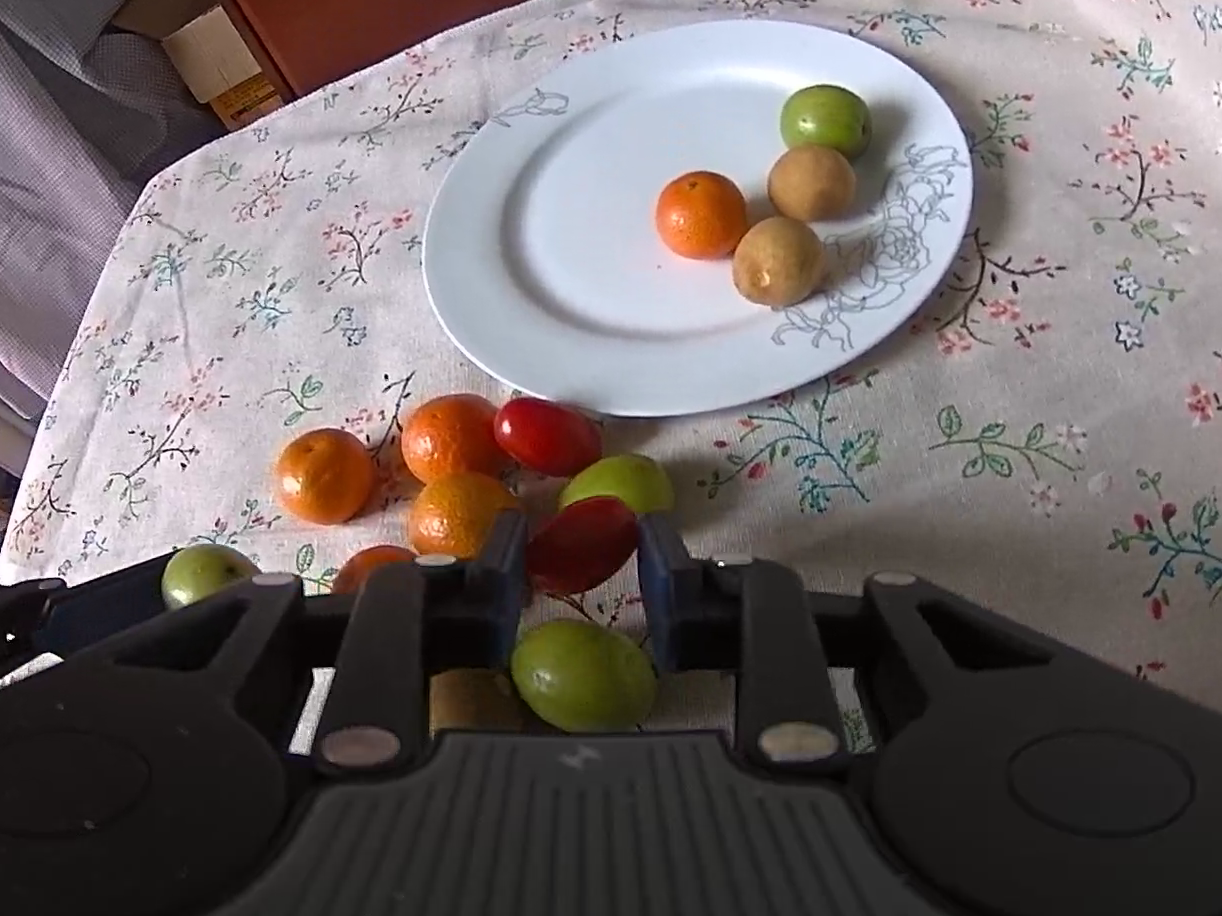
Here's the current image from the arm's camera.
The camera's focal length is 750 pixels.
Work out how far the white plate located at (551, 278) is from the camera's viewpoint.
Approx. 10.5 in.
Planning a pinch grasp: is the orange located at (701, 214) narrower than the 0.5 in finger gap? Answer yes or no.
No.
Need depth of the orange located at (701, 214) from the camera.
Approx. 9.2 in.
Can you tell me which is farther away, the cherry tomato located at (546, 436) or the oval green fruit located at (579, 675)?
The cherry tomato.
